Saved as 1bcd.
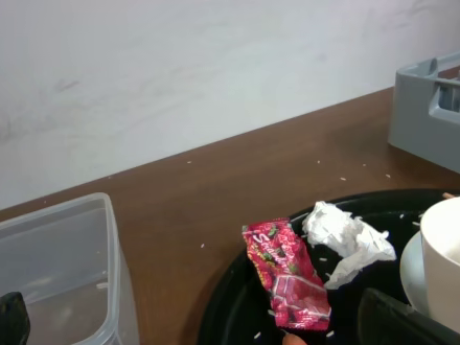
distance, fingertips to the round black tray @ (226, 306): 0.212 m
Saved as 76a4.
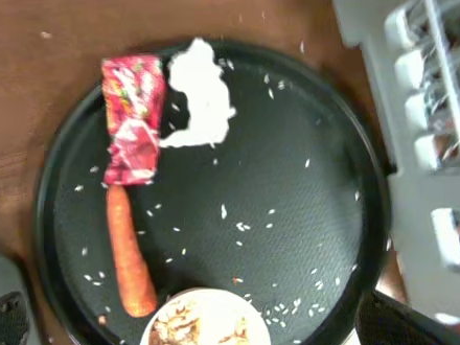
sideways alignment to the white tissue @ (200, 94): right 0.005 m
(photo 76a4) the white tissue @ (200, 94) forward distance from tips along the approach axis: 0.263 m
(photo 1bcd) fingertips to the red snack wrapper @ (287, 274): 0.234 m
